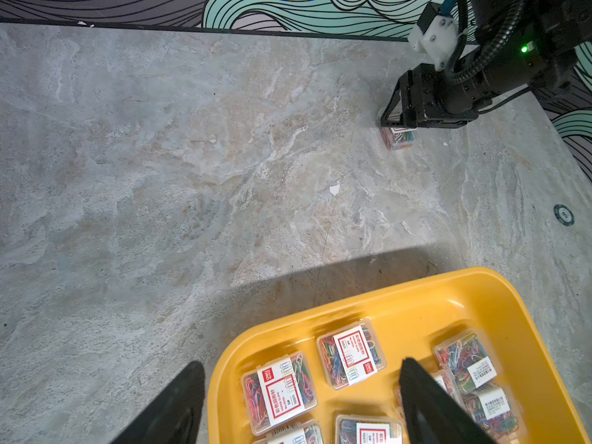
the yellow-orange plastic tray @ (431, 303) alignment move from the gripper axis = right 6.9 in, then down 5.9 in
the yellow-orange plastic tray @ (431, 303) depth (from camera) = 13.2 in
